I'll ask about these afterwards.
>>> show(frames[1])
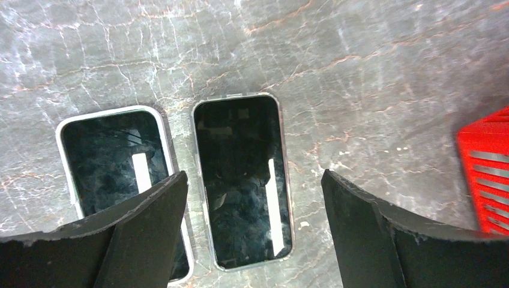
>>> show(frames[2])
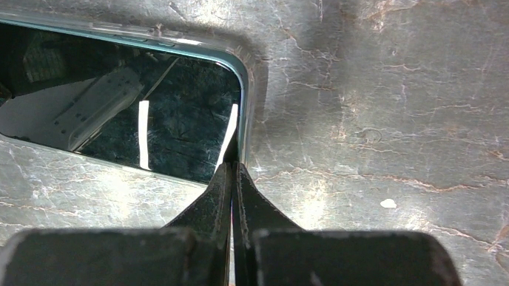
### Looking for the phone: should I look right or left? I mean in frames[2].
left

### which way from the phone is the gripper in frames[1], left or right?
right

